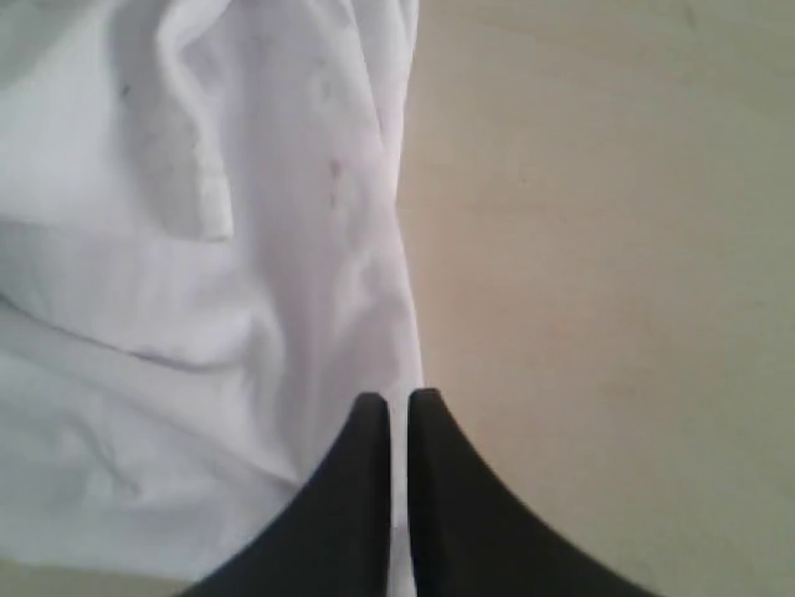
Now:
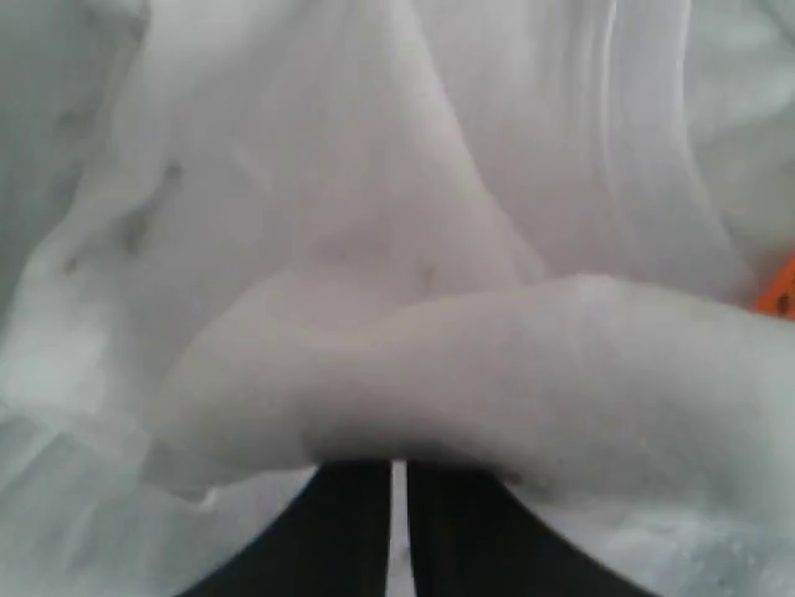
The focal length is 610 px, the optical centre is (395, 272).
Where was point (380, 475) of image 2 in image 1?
on the gripper
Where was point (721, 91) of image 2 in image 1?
out of view
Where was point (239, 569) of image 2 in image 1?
on the gripper
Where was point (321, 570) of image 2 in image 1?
on the gripper
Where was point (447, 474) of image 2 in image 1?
on the gripper
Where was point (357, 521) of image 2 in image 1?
on the gripper
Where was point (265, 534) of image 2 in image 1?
on the gripper
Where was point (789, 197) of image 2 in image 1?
out of view
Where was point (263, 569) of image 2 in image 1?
on the gripper
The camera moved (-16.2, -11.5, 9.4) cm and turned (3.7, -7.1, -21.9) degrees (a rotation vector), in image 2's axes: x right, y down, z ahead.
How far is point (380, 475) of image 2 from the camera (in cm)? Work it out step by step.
Match in image 1: it moves with the camera, so can't triangulate
Estimated depth ≈ 8.8 cm
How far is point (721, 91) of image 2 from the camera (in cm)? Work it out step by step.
Match in image 1: out of view, so can't triangulate
Estimated depth ≈ 14.6 cm
